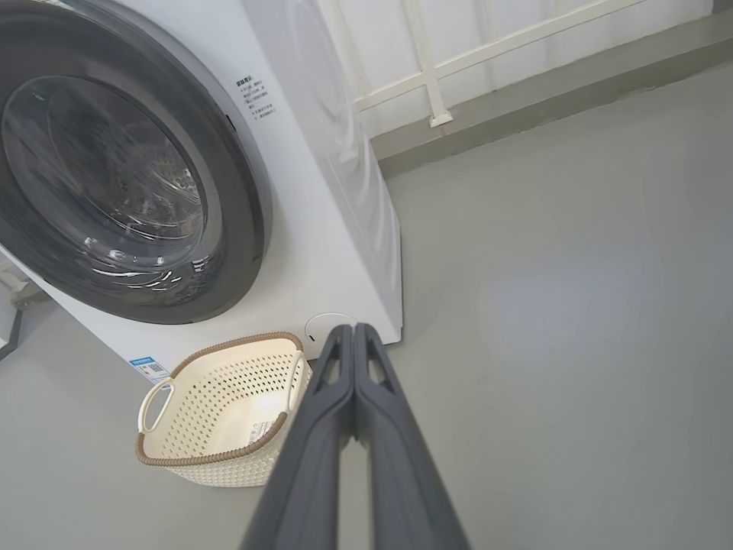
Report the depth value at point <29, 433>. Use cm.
91.6 cm.
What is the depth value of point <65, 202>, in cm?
53.7 cm.
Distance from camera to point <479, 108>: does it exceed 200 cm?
No.
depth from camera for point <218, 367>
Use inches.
26.2 in.
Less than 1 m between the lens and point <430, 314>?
Yes.
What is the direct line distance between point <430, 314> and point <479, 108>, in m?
0.808 m.
